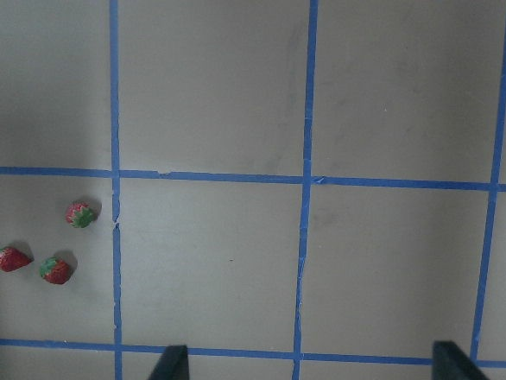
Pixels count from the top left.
Along the approach direction, how far is the small red strawberry seen at (54, 269) past the fingertips?
A) 0.334 m B) 1.475 m C) 0.702 m
Answer:
A
Need the left-right offset of the small red strawberry seen at (54, 269) wrt the fingertips.
A) 0.295 m to the left B) 0.295 m to the right
Answer:
A
